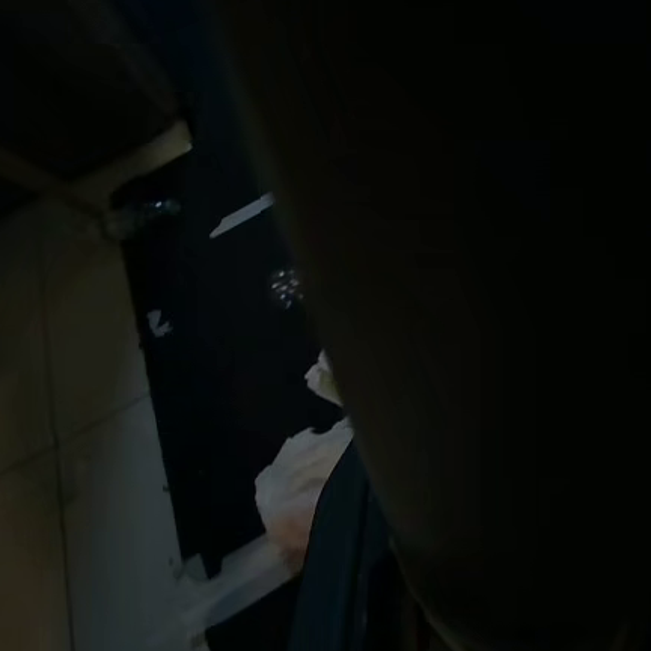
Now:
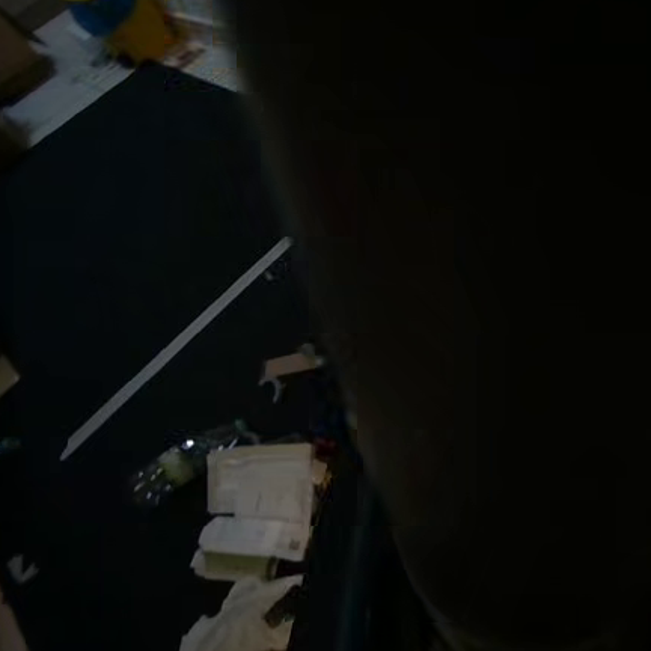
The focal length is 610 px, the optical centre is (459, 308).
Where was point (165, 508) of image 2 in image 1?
[294, 315]
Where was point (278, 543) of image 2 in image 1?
hidden
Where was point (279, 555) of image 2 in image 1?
hidden
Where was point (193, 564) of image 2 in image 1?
[307, 377]
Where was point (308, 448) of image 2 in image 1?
hidden
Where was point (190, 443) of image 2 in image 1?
hidden
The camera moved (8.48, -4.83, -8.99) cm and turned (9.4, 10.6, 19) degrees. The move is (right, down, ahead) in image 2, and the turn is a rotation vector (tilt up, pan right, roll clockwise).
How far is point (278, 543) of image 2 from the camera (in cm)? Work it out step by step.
In image 1: hidden, so can't triangulate
Depth ≈ 84.1 cm
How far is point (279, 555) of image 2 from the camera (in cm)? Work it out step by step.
In image 1: hidden, so can't triangulate
Depth ≈ 83.0 cm
